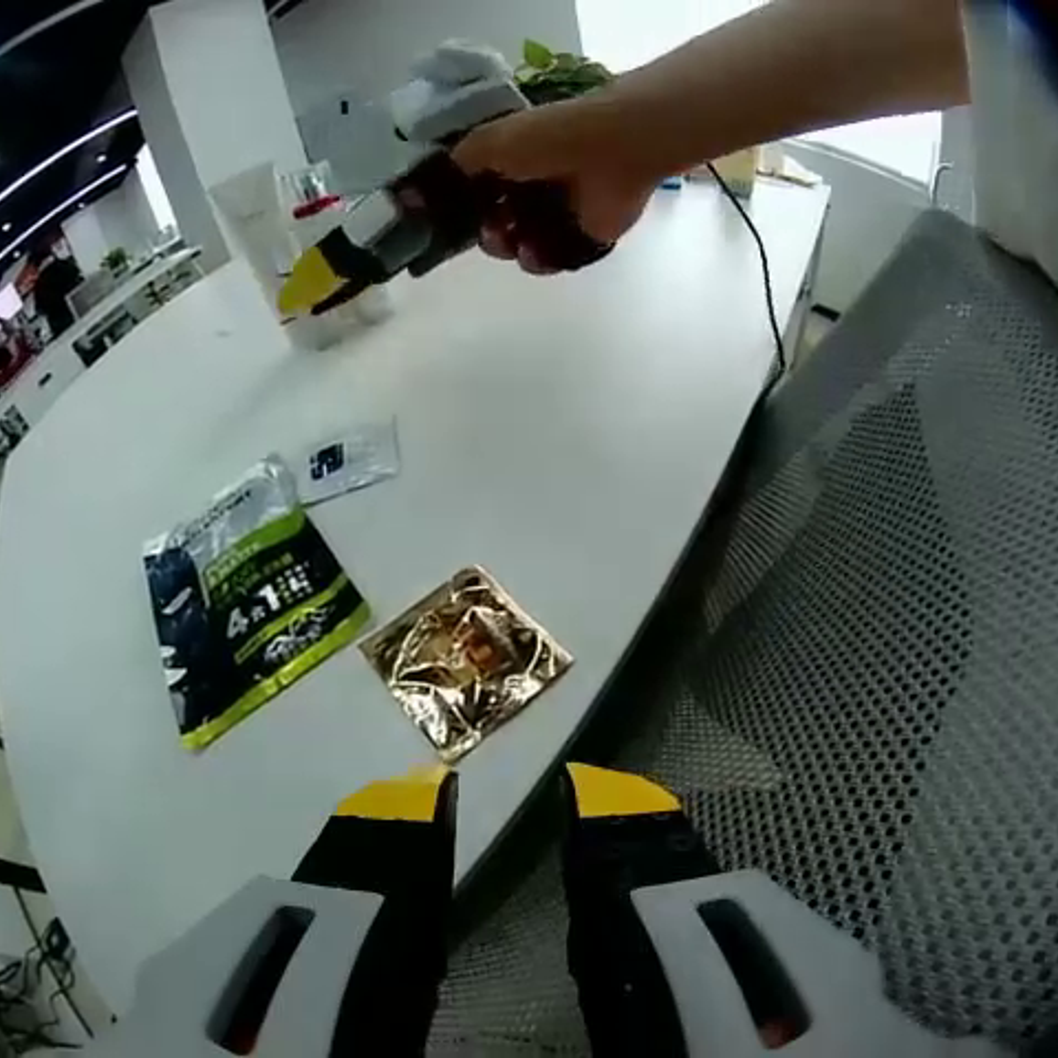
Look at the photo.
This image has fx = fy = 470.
Determine whether the golden foil packet is narrower than 0.09 m.
Yes
How far away from the viewer does the golden foil packet sit, in meters? No need to be exact. Number only.
0.18
